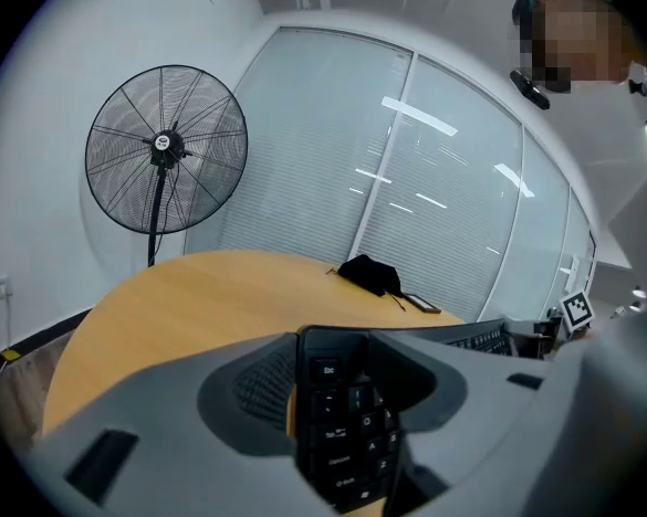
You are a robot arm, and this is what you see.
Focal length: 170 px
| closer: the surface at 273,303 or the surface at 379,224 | surface at 273,303 |
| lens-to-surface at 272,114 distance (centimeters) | 80.9 |
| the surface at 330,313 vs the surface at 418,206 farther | surface at 418,206 |
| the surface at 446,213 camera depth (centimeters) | 85.0 |
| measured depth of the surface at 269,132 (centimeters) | 83.1 |
